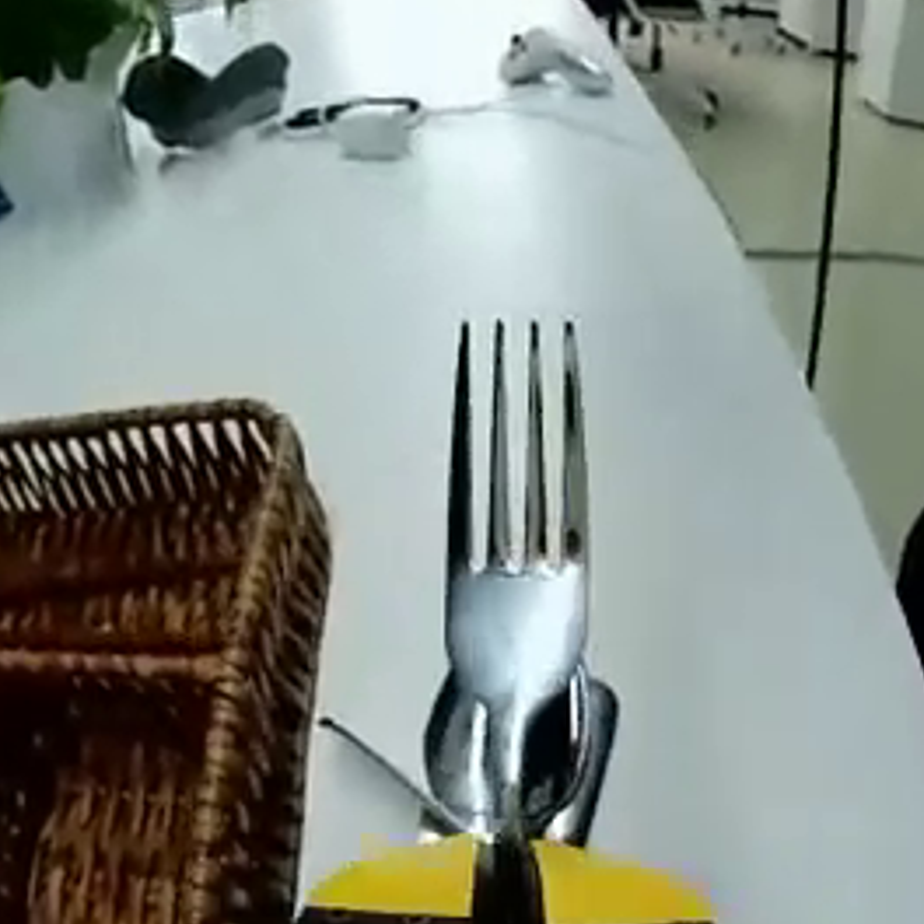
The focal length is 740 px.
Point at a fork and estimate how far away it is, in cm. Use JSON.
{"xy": [509, 729], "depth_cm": 12.9}
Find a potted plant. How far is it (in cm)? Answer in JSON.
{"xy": [1, 29], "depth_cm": 39.4}
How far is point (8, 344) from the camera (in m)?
0.379
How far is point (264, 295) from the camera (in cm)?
38.6
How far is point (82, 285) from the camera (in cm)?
42.0
